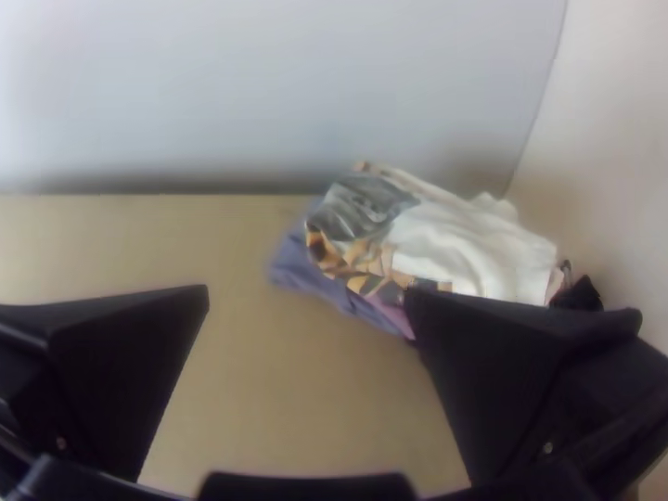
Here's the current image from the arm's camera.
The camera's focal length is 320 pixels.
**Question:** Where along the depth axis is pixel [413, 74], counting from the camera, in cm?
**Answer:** roughly 54.2 centimetres

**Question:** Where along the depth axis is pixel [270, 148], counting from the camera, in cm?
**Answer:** roughly 65.4 centimetres

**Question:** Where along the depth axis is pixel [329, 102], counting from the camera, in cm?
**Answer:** roughly 58.2 centimetres

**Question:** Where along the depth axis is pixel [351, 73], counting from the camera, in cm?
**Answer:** roughly 53.6 centimetres

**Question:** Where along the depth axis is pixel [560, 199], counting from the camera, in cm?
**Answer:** roughly 76.1 centimetres

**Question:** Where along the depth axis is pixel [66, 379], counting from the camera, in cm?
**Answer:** roughly 4.0 centimetres

